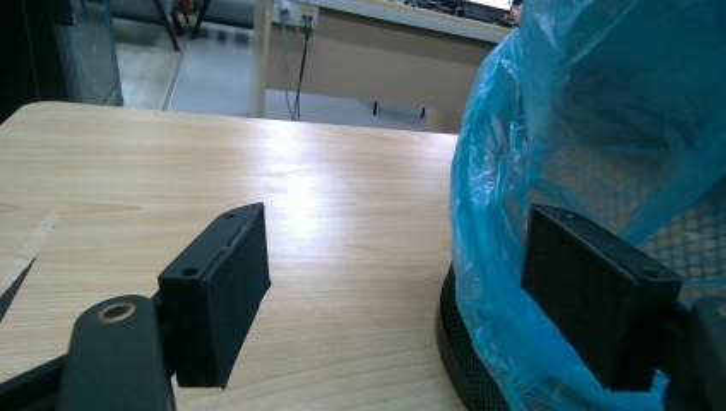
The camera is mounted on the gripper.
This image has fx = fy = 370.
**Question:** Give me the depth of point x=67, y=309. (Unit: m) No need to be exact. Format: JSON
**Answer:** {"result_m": 0.20}

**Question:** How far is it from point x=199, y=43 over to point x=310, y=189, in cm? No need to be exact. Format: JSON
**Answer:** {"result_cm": 329}

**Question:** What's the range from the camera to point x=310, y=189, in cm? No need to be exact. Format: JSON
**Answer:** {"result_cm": 35}

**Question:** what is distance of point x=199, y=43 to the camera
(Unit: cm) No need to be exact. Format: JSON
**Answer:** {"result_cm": 307}

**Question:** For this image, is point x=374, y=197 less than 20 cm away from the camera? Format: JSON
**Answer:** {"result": false}

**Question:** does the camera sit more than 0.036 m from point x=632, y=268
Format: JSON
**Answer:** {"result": true}

